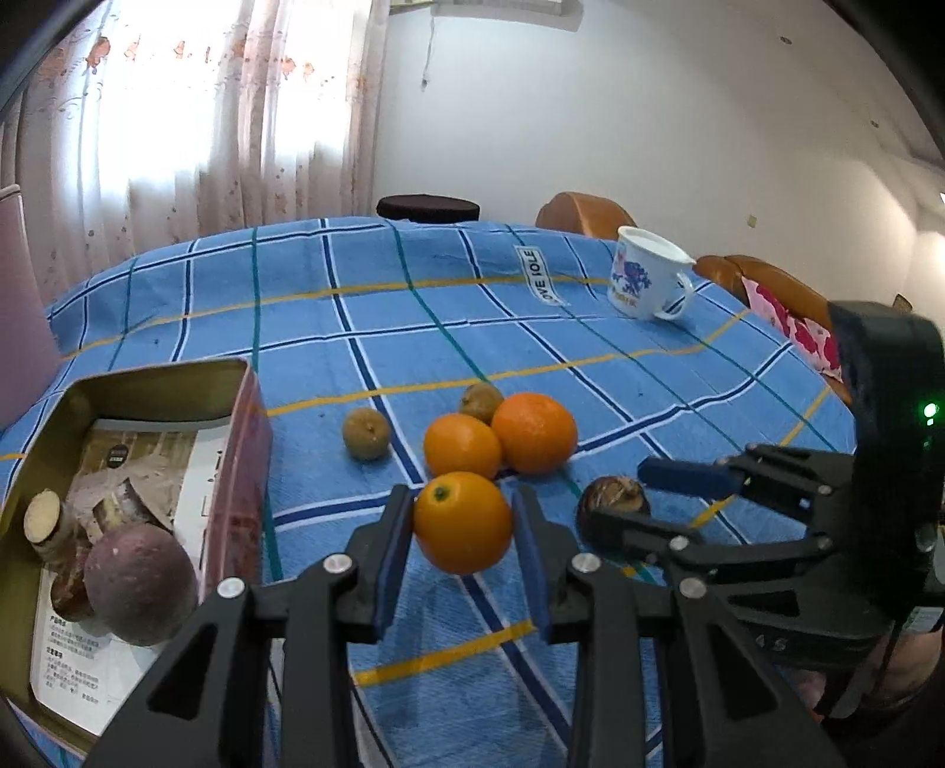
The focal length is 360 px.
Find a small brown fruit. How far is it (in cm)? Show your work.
Position in the image: (365, 430)
Edges: (366, 407), (366, 460)
Size in the image = 460 − 407 = 53 px
Physical size ≈ 2.7 cm
Distance = focal length × physical size / size in the image = 360 × 2.7 / 53 = 18.3 cm
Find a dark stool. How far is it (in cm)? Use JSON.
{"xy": [424, 209], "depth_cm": 175.0}
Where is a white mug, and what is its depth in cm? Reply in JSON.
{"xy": [648, 267], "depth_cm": 35.1}
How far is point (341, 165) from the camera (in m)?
1.616
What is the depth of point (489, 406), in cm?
20.0
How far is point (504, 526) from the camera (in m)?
0.108
